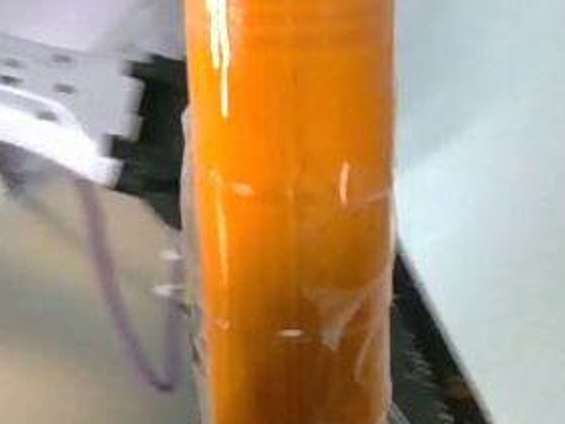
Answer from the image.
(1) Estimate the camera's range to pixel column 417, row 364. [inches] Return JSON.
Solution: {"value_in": 19.4}
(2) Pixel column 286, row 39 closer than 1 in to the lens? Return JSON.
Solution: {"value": false}
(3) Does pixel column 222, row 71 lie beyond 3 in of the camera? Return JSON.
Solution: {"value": false}
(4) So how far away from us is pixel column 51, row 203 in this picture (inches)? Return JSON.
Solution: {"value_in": 31.6}
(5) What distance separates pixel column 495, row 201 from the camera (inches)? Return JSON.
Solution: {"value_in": 19.8}
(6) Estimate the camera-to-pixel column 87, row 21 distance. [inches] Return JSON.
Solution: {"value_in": 32.5}
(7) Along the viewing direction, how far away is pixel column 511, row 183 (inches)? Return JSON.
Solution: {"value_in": 19.7}
